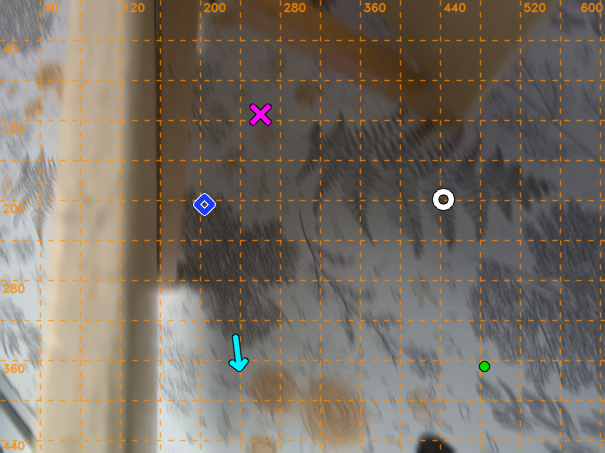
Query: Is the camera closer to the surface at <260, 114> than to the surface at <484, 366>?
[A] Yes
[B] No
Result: [B] No
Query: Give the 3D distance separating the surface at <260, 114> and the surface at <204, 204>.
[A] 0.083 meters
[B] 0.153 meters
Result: [A] 0.083 meters
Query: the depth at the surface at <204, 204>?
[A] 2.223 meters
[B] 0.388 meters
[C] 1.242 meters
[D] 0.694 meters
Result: [B] 0.388 meters
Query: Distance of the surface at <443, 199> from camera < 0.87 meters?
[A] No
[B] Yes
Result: [B] Yes
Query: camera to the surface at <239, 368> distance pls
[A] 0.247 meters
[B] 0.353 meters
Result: [B] 0.353 meters
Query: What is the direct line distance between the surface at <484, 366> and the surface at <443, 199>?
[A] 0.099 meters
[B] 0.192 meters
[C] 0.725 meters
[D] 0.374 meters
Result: [A] 0.099 meters
